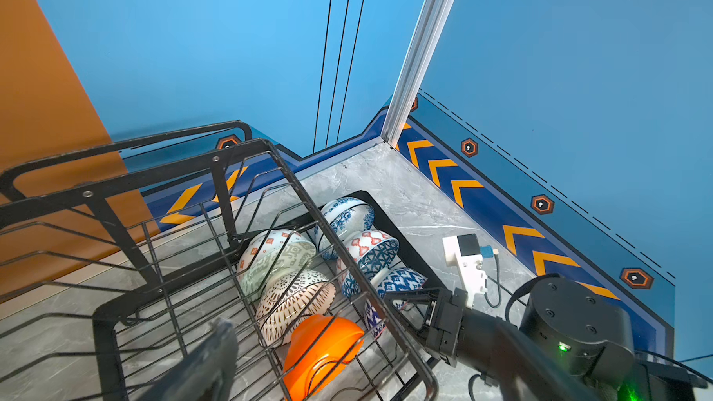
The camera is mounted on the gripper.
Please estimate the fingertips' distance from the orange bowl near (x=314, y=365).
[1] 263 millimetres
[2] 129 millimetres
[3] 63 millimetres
[1] 263 millimetres
